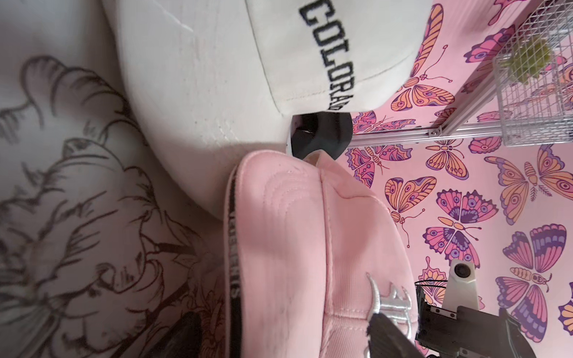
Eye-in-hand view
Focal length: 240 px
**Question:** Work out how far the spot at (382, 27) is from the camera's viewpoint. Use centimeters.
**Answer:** 11 cm from the camera.

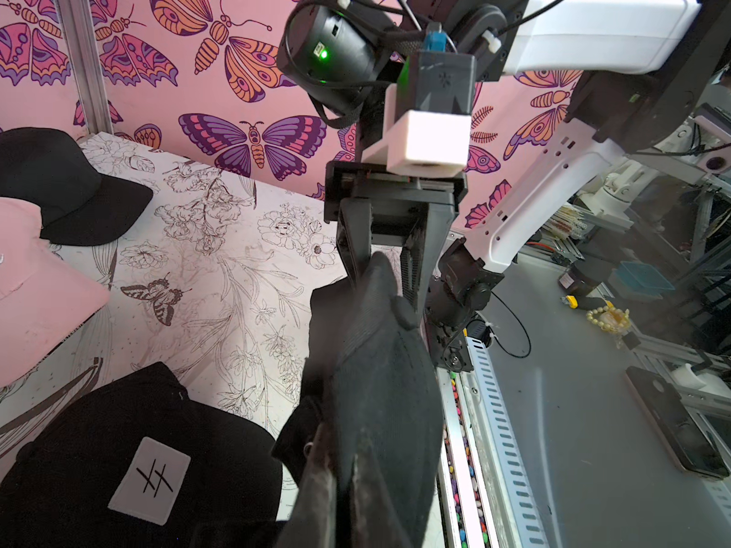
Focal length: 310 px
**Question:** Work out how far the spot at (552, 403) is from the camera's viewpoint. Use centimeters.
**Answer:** 54 cm from the camera.

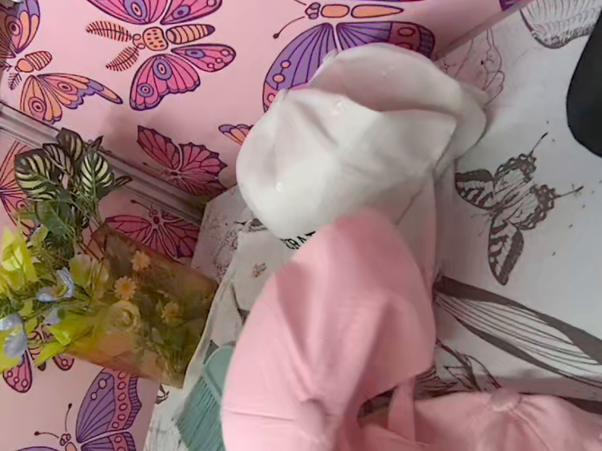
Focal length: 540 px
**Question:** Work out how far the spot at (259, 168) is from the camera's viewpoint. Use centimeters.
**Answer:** 43 cm from the camera.

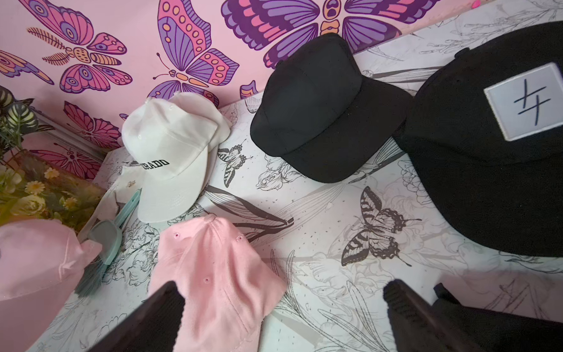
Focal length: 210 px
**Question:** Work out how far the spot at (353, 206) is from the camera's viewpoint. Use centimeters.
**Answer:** 26 cm from the camera.

